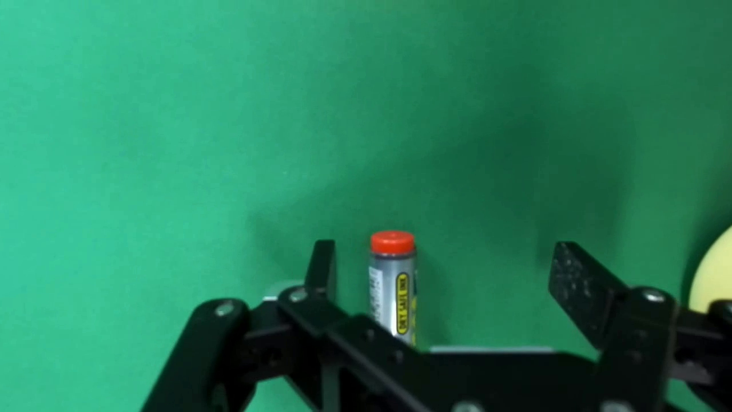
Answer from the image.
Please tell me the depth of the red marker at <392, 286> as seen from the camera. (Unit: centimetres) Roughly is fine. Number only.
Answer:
16
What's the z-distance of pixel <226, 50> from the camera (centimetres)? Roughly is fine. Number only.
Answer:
16
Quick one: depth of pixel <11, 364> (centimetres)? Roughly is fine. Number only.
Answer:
17
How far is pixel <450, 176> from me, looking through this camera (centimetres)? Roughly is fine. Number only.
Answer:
17
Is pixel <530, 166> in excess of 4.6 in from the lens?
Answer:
Yes.
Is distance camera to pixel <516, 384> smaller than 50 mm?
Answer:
No.
